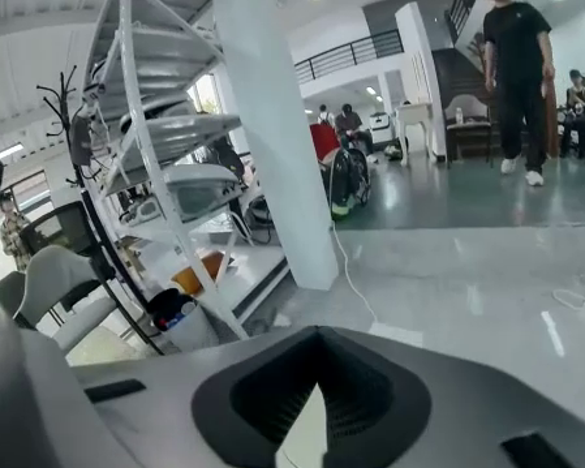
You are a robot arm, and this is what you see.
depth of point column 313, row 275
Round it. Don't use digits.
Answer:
One hundred four centimetres.
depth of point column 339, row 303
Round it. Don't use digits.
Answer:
Ninety-two centimetres.
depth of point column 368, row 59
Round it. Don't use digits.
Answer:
Three hundred ninety-one centimetres.
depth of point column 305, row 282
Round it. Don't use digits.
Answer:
One hundred nine centimetres.
